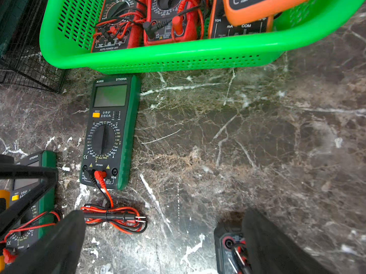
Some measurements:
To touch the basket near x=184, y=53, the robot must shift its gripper 0.020 meters right, 0.071 meters up and 0.115 meters forward.
